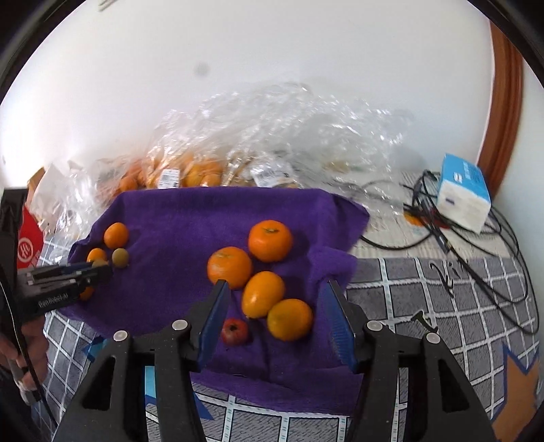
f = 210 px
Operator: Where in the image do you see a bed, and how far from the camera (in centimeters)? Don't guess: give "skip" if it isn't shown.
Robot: skip
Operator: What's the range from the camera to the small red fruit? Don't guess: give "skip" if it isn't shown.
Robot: approximately 14.3 cm
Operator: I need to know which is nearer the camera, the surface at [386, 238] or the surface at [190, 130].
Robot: the surface at [386, 238]
